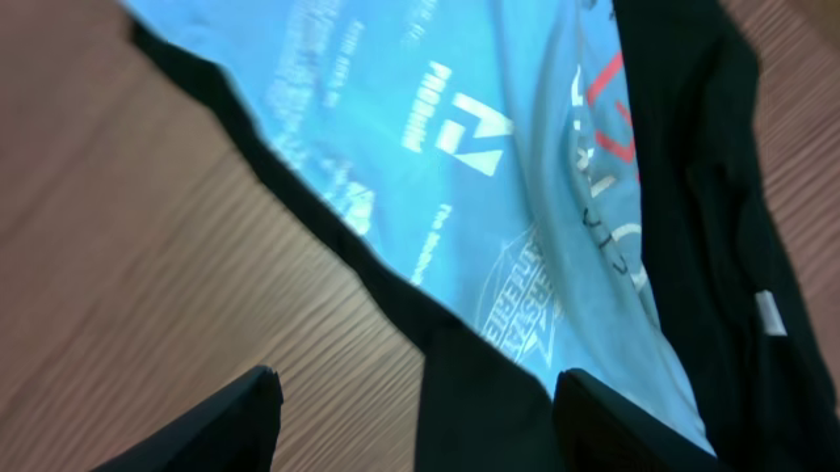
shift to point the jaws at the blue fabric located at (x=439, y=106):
right 13 mm; up 33 mm
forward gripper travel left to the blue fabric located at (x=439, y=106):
204 mm
